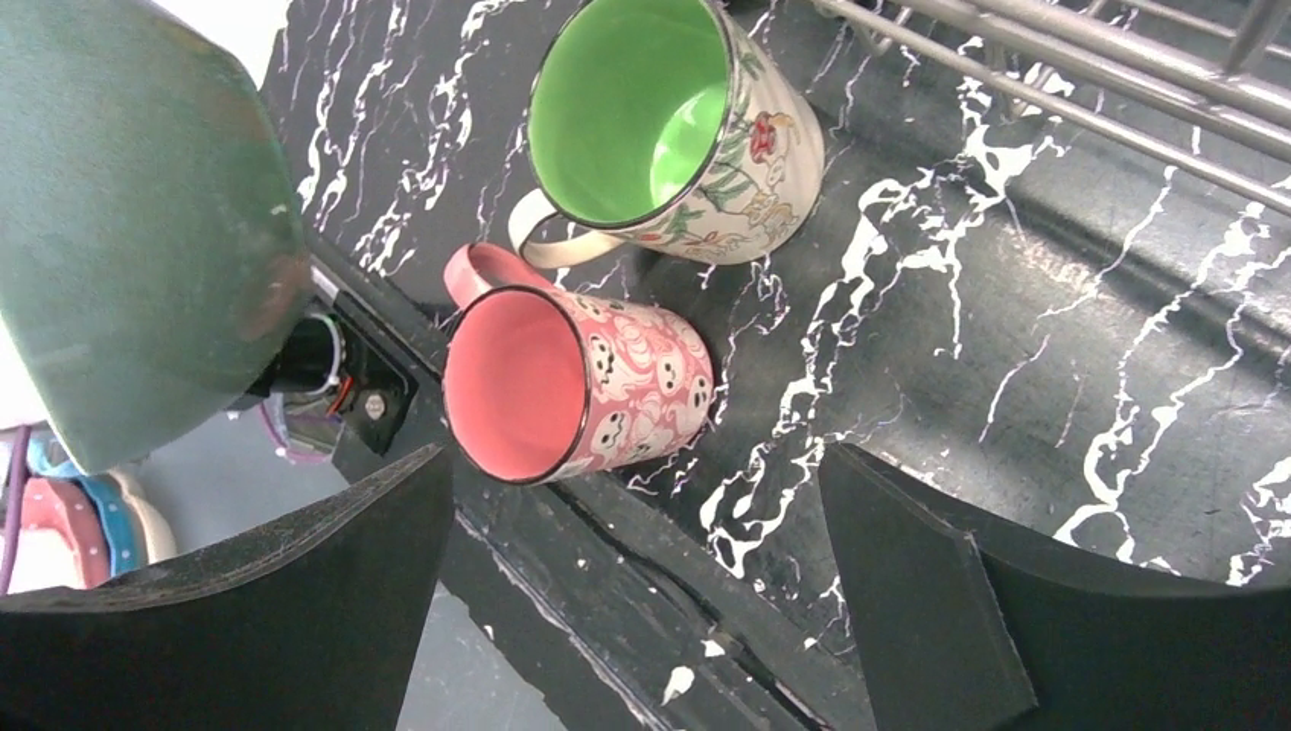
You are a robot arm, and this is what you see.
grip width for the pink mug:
9 cm
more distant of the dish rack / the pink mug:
the pink mug
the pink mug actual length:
13 cm
